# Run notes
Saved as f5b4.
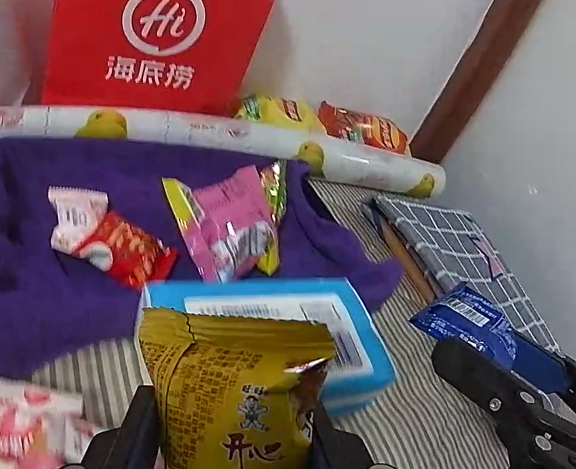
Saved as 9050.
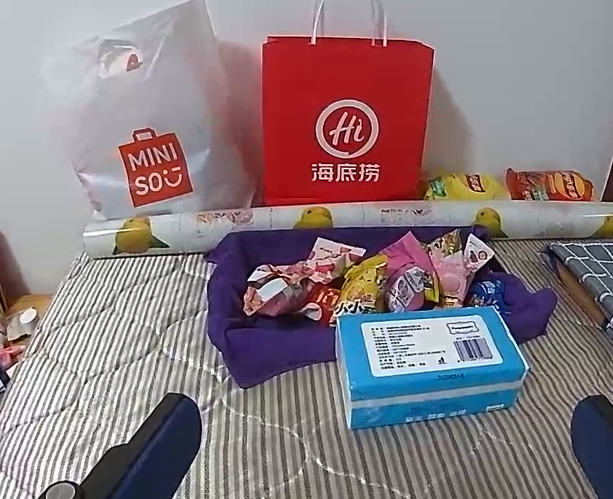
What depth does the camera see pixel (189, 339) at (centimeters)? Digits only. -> 46
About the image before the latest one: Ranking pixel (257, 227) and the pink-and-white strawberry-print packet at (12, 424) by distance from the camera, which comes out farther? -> pixel (257, 227)
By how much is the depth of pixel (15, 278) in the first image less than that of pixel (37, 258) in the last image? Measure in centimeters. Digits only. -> 55
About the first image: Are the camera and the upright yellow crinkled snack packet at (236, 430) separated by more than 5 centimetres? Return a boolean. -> true
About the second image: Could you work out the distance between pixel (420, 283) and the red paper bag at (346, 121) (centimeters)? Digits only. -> 25
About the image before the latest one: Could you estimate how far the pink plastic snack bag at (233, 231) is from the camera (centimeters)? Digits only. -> 30
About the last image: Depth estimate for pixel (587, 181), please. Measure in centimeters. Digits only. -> 70
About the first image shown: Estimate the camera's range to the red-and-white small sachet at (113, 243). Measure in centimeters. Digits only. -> 27
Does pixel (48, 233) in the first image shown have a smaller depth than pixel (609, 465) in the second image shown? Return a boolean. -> false
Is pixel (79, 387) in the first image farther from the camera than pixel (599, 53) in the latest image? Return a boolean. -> false
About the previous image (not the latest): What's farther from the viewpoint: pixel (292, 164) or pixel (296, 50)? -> pixel (296, 50)
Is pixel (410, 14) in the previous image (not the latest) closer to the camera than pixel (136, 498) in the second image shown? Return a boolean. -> false
